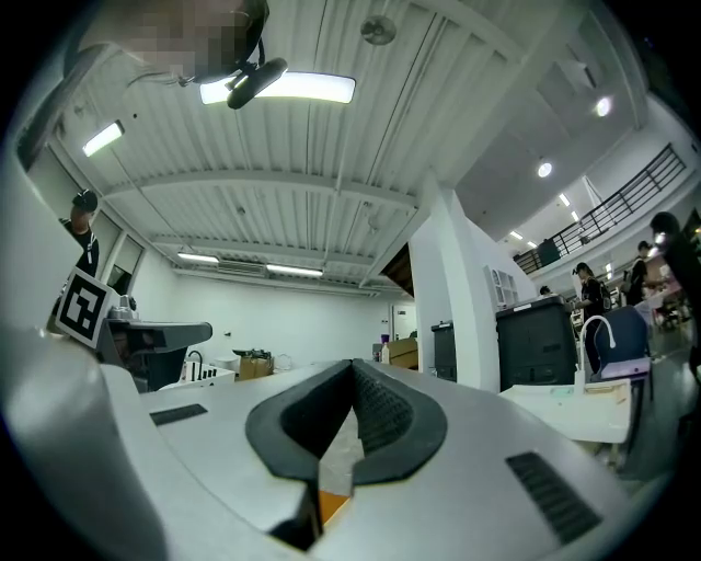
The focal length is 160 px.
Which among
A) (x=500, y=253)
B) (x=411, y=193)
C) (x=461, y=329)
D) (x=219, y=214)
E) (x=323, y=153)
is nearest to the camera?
(x=461, y=329)

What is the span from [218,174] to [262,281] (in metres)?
2.95

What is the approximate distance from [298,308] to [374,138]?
13.486 ft

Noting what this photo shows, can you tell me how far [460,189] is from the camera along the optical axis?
14.008 ft

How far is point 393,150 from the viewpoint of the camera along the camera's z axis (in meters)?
1.44

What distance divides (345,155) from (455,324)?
1.71m

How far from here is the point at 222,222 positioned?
8.113ft

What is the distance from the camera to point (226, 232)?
9.009 ft

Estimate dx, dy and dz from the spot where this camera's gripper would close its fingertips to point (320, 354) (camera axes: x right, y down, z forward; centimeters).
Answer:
(-85.2, 193.0, 393.7)

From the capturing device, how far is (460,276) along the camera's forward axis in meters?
1.12

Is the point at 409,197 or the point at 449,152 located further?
the point at 409,197

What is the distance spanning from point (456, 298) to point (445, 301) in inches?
40.05

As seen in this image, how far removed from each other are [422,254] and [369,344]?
311.8cm

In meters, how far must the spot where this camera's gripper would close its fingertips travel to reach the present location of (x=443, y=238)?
1.55

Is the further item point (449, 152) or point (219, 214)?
point (219, 214)

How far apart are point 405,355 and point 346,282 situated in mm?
3108

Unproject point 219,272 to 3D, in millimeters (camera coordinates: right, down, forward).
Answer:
(-3656, -173, 3792)

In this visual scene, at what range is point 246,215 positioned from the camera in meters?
2.35

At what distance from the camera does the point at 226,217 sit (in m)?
2.34

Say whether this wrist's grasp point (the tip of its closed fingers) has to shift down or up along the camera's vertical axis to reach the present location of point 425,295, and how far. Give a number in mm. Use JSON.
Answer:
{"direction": "down", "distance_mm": 164}

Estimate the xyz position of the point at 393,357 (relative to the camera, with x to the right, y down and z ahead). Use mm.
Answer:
(550, 1076, 2083)

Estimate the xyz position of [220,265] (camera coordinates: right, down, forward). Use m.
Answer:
(-3.352, -0.327, 3.512)

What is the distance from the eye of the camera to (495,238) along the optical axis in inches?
225.35

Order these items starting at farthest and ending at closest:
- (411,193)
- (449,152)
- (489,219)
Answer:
(489,219) → (411,193) → (449,152)

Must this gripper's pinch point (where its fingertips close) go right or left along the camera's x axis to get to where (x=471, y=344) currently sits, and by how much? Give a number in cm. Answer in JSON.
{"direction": "right", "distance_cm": 80.8}

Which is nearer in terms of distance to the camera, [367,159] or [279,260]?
[367,159]

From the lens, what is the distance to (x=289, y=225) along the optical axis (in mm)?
2613
